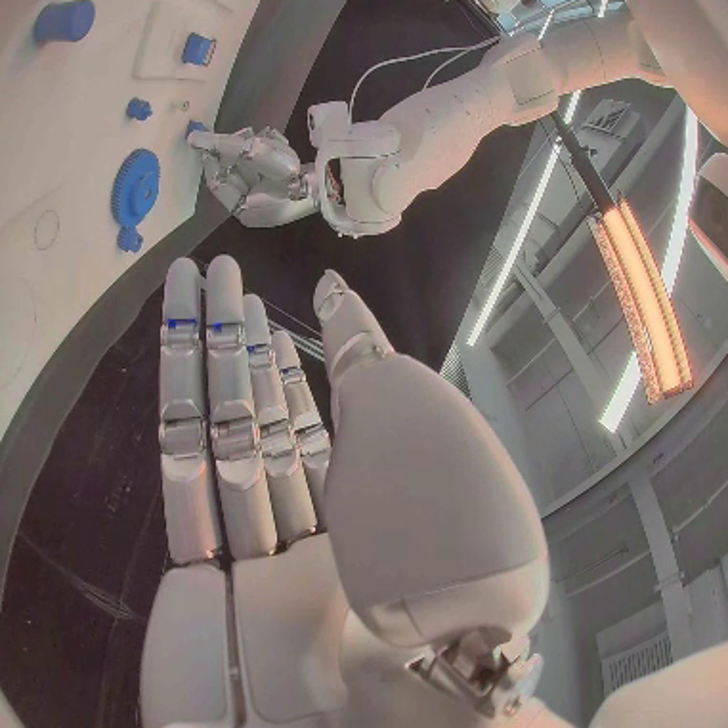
pixel <555, 279> depth estimate: 8.2 feet
pixel <253, 102> distance from viewpoint: 1.1 feet
farther from camera (pixel <406, 321> vs pixel <549, 411>): pixel <549, 411>
pixel <587, 492> distance from viewpoint: 3.9 feet
pixel <555, 276> distance from lens: 8.2 feet
measured distance pixel <555, 276> to pixel <406, 321>: 8.0 feet
